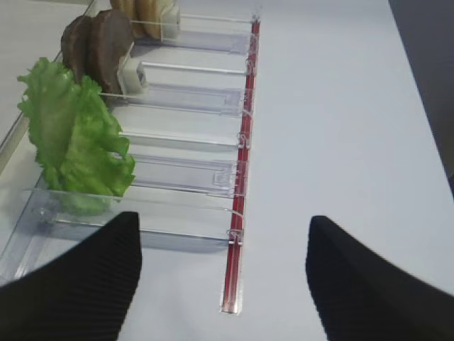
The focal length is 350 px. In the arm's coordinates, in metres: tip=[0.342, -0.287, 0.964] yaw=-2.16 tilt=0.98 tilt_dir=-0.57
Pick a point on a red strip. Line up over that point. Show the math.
Red strip: pixel (232, 273)
Going straight down, the gripper lands at: (231, 319)
Gap right in the picture: about 0.000 m
Gap up in the picture: about 0.034 m
Picture right, in the arm's axes = (cos(yaw), sin(yaw)) = (cos(-2.16), sin(-2.16)) = (-0.556, -0.831)
Picture up, in the arm's axes = (-sin(yaw), cos(yaw)) = (0.831, -0.556)
Move = gap right * picture right + gap up * picture up = 0.000 * (-0.556, -0.831) + 0.034 * (0.831, -0.556) = (0.028, -0.019) m
Goal = tip + move = (0.342, -0.287) + (0.028, -0.019) = (0.370, -0.306) m
Distance to move = sqrt(0.028^2 + (-0.019)^2) = 0.034 m
Lined up before the move (within 0.02 m)? 0.034 >= 0.02, so no
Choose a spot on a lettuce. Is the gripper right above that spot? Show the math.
Lettuce: pixel (82, 156)
Going straight down, the gripper lands at: (231, 319)
Gap right in the picture: about -0.120 m
Gap up in the picture: about 0.111 m
Picture right, in the arm's axes = (cos(yaw), sin(yaw)) = (cos(-2.16), sin(-2.16)) = (-0.556, -0.831)
Picture up, in the arm's axes = (-sin(yaw), cos(yaw)) = (0.831, -0.556)
Move = gap right * picture right + gap up * picture up = -0.120 * (-0.556, -0.831) + 0.111 * (0.831, -0.556) = (0.159, 0.038) m
Goal = tip + move = (0.342, -0.287) + (0.159, 0.038) = (0.501, -0.249) m
Distance to move = sqrt(0.159^2 + 0.038^2) = 0.163 m
Lined up (within 0.02 m)? 0.163 >= 0.02, so no
